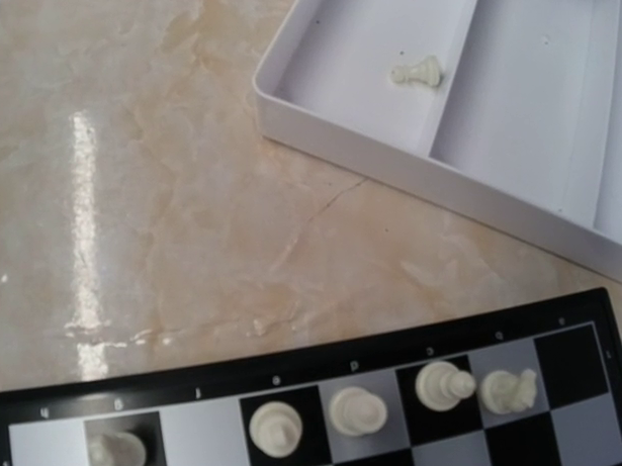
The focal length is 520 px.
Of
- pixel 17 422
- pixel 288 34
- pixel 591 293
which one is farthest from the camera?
pixel 288 34

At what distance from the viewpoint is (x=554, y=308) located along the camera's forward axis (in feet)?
0.705

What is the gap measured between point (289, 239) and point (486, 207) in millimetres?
91

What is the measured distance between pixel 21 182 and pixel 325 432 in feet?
0.605

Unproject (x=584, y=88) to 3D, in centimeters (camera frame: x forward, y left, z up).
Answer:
(27.1, -15.7, 8.3)

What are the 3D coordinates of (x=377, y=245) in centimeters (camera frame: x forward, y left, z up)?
(23.6, -3.1, -0.6)

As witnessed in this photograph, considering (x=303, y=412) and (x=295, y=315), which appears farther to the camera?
(x=295, y=315)

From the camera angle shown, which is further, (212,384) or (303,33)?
(303,33)

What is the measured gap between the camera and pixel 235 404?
0.194m

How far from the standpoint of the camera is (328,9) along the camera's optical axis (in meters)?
0.273

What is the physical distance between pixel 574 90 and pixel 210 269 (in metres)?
0.222

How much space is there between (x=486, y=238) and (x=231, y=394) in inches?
5.45

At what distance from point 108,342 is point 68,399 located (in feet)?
0.105

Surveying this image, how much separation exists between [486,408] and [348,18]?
0.687 ft

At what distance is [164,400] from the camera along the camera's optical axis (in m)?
0.192

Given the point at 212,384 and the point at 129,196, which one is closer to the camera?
the point at 212,384

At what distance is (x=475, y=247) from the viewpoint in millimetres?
239

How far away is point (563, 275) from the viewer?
23.8 cm

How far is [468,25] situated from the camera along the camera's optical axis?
266 millimetres

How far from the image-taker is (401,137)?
0.250m

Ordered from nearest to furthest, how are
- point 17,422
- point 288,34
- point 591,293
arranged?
point 17,422
point 591,293
point 288,34

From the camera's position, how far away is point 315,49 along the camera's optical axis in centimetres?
26.3

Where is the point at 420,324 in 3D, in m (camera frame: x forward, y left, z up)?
(0.225, -0.049, -0.041)
